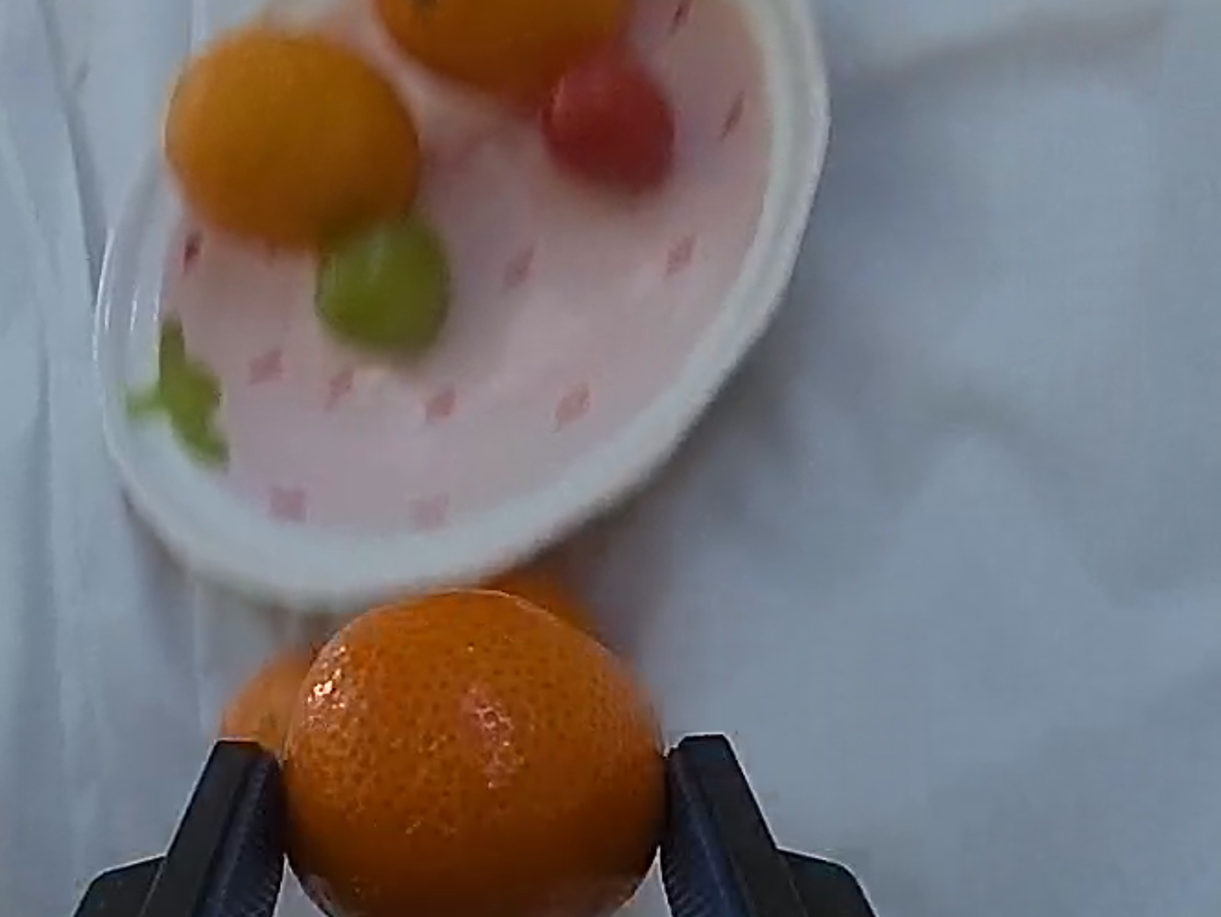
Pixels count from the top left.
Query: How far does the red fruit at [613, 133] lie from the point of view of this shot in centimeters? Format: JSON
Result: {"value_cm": 23.3}
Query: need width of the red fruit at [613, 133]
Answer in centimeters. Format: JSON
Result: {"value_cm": 2.9}
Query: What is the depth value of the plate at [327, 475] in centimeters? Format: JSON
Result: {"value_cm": 26.9}
